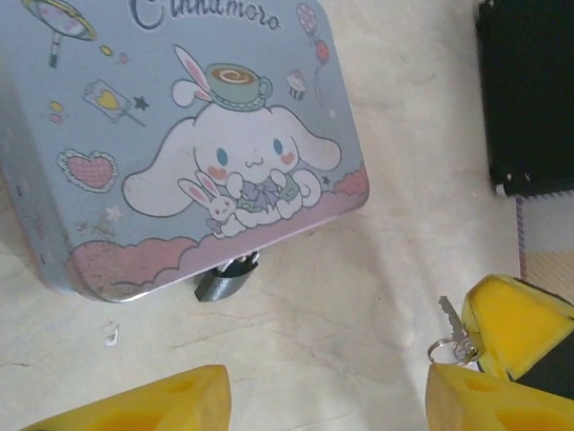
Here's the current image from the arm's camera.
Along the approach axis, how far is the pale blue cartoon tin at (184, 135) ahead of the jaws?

4.3 in along the approach axis.

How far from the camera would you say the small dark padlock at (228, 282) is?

9.5 in or so.

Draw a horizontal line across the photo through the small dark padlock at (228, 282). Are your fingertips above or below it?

The fingertips appear below the small dark padlock at (228, 282) in the photo.

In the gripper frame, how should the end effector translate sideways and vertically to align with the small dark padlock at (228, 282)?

The sideways and vertical offset from the gripper's axis to the small dark padlock at (228, 282) is 2.2 in to the left and 2.4 in down.

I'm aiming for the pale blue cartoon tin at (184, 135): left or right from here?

Left, that's it.

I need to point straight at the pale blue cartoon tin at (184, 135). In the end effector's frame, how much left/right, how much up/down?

Move the gripper 2.4 in to the left and 1.2 in up.

